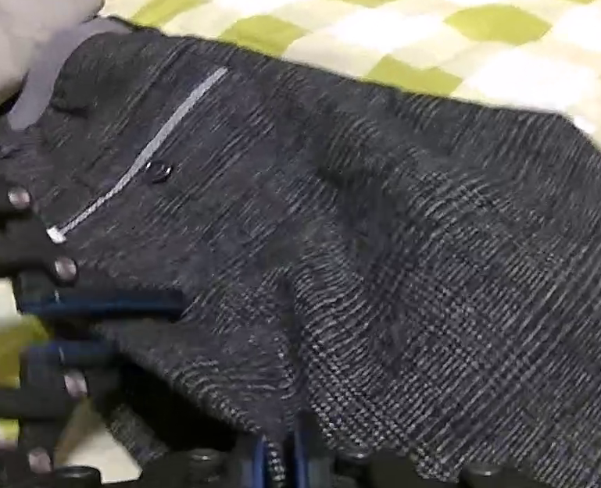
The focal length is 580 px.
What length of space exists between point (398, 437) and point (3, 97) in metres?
0.33

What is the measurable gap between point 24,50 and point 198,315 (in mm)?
262

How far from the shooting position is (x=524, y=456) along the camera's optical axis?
0.16 meters

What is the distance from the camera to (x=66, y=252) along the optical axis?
0.611ft

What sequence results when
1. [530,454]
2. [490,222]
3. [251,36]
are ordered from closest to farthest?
[530,454]
[490,222]
[251,36]

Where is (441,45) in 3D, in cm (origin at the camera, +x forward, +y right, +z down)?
(33.3, 8.5, -12.1)

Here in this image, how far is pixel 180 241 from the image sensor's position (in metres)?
0.24

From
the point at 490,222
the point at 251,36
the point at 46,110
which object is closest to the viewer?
the point at 490,222

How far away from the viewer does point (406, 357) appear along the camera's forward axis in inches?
7.26

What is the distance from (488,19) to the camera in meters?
0.36

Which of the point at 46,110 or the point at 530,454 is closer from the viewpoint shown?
the point at 530,454

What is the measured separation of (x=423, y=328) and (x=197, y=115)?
152mm

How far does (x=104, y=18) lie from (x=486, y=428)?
342 mm

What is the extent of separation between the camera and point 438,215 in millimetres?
224

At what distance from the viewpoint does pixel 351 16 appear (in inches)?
14.80

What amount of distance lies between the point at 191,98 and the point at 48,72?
126 mm

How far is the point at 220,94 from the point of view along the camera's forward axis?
27.4 centimetres

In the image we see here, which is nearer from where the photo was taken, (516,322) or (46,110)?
(516,322)

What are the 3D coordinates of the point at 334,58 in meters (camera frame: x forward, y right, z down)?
(0.336, 0.021, -0.111)

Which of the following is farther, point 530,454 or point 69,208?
point 69,208

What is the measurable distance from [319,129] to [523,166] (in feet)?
0.29

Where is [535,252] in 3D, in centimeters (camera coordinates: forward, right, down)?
(20.9, 8.9, 0.2)

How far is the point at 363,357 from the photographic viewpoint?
7.22 inches
